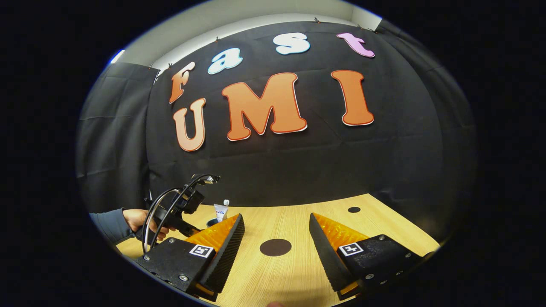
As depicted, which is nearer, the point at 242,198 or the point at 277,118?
the point at 277,118

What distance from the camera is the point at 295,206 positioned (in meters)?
0.610

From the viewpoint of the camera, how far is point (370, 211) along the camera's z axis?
0.388m

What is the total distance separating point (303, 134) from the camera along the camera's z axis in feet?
1.798

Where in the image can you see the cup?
[212, 222]

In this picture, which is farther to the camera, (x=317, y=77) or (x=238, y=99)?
(x=238, y=99)

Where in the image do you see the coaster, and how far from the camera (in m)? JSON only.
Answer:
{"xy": [275, 247], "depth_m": 0.318}

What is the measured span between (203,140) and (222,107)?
0.230 m

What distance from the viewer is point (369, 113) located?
453 millimetres

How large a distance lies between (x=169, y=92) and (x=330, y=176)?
127.6 centimetres

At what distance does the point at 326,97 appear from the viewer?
1.608 feet

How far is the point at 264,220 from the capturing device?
0.506 meters

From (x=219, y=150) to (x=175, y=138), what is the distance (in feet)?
1.308

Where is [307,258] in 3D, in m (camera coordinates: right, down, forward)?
(0.083, 0.289, 0.247)

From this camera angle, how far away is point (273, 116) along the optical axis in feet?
1.833

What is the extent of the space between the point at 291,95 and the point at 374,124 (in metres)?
0.388

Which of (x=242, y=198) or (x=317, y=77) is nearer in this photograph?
(x=317, y=77)

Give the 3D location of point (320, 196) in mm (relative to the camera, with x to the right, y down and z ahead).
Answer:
(216, 208, 592)

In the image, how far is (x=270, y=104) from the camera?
0.551 m
